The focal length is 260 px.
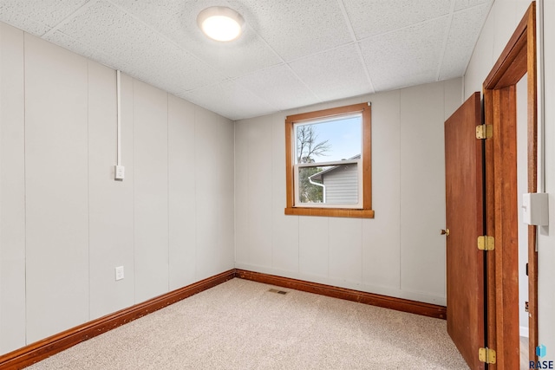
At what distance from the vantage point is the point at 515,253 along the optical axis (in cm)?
159

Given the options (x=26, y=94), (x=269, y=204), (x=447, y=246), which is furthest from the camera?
(x=269, y=204)

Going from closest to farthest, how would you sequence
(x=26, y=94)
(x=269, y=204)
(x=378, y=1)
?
1. (x=378, y=1)
2. (x=26, y=94)
3. (x=269, y=204)

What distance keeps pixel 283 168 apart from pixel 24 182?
8.40 ft

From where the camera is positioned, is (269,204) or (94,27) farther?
(269,204)

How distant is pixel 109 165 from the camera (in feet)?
7.89

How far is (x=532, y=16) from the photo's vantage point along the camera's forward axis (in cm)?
103

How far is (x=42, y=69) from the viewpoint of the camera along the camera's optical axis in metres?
1.98

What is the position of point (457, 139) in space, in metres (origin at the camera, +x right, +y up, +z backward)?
(1.38, 0.35, -2.01)

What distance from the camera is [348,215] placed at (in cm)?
312

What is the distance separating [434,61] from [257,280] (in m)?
3.25

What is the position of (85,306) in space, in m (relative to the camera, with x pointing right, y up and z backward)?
(-1.61, -1.02, -2.21)

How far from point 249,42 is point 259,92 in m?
0.97

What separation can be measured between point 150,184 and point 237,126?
1.69m

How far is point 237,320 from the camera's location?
8.36ft

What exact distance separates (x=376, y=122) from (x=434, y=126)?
570 mm

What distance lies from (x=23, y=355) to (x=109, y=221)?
1.05 metres

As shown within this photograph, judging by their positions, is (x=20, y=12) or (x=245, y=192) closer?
(x=20, y=12)

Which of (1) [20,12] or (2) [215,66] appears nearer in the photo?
(1) [20,12]

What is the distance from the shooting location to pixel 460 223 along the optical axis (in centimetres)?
195

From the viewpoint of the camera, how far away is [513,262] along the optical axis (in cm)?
159

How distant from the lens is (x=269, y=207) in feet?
12.1

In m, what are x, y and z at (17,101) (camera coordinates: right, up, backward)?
(-1.83, 0.59, -1.85)
